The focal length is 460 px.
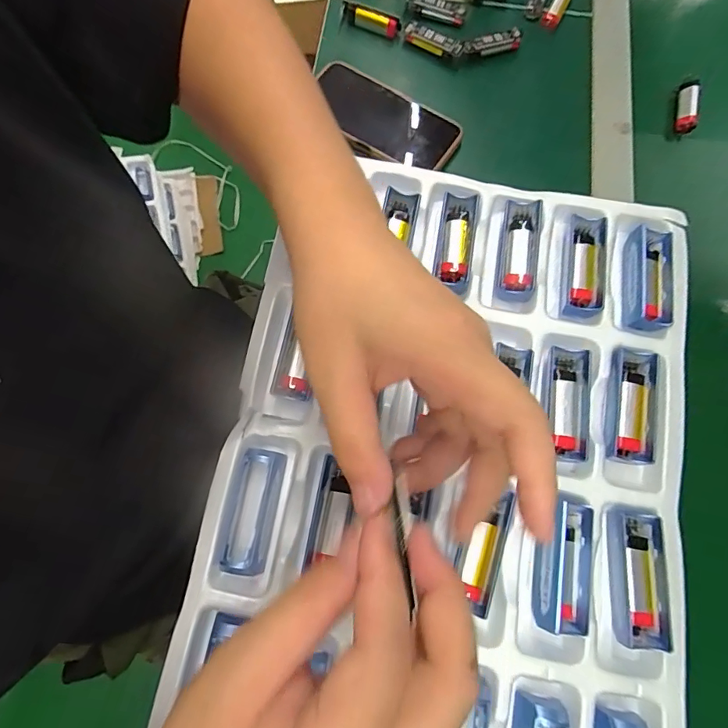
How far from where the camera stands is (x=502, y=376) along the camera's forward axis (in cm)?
16.6

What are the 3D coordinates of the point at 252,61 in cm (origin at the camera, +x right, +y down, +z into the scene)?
(-6.4, -17.3, 26.4)

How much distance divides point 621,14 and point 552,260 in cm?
38.1

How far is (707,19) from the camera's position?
40.14 inches

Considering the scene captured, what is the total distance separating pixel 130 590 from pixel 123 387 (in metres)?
0.146

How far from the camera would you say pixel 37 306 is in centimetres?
32.7

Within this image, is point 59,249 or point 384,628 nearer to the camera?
point 384,628

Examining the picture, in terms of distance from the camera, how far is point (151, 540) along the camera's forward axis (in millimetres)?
340

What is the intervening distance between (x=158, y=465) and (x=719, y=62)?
149.6 cm

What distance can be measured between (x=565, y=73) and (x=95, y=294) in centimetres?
51.9

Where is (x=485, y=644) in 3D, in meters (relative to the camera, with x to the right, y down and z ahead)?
(0.074, 0.172, 0.282)

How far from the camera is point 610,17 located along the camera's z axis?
1.708ft

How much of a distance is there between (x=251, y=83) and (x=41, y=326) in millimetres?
225

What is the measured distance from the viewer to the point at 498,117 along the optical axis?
20.48 inches

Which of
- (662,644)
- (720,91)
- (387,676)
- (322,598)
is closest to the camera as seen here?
(387,676)

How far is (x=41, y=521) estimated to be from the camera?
0.319 m

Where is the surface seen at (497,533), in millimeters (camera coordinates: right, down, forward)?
(87, 111, 302)

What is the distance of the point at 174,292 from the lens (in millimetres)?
346

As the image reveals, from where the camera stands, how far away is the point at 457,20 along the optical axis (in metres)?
0.507

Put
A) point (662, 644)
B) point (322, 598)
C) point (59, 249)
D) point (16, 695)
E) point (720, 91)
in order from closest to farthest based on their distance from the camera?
point (322, 598), point (662, 644), point (59, 249), point (16, 695), point (720, 91)

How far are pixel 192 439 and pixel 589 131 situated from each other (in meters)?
0.515

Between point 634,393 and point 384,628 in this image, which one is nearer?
point 384,628
